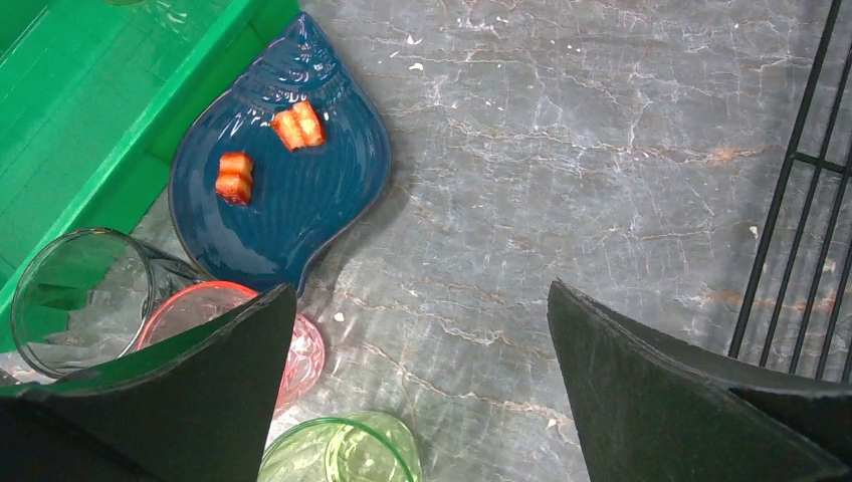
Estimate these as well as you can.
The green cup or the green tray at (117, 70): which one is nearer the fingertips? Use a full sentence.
Looking at the green cup and the green tray, the one closer to the robot's fingers is the green cup.
